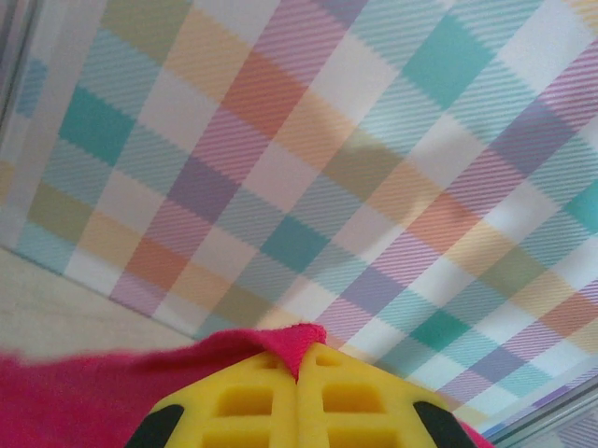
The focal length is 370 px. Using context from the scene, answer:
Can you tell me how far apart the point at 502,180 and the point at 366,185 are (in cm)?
20.7

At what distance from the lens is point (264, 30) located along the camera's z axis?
0.461 meters

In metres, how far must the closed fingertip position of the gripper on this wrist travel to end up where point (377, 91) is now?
0.472

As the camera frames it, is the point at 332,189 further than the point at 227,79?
Yes

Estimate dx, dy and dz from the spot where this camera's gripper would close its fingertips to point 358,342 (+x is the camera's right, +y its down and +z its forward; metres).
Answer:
(0.129, 0.200, 0.645)

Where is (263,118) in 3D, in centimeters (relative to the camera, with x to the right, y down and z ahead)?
(-4.2, -15.1, 51.7)

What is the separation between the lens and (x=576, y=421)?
2.624ft

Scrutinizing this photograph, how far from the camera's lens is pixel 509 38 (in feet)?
1.510

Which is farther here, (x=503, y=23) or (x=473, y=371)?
(x=473, y=371)

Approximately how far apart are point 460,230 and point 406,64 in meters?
0.282

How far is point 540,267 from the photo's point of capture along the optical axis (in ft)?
2.097

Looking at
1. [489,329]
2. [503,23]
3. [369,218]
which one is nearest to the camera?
[503,23]

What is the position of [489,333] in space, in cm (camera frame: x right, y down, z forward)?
(38.8, 21.6, 72.3)

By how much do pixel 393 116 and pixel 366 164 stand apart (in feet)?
0.258

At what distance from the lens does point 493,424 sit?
879 mm

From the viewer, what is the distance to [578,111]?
0.504 metres

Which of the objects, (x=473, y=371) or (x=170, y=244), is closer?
(x=170, y=244)

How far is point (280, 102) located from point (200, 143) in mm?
133

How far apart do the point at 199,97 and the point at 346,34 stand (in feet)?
0.694

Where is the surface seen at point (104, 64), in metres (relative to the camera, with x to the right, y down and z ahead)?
(-0.252, -0.214, 0.484)

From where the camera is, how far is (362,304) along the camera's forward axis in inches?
27.10

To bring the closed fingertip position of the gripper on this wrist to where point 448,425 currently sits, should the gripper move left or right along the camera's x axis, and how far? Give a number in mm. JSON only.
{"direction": "right", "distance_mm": 23}

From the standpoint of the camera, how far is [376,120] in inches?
20.31

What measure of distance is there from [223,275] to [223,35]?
38.6cm

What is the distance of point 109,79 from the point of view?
49.3cm

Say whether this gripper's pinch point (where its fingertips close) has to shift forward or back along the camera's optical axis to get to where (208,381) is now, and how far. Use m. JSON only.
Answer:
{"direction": "back", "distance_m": 0.022}

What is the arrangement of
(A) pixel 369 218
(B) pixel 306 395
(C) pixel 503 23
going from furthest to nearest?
(A) pixel 369 218 > (C) pixel 503 23 > (B) pixel 306 395
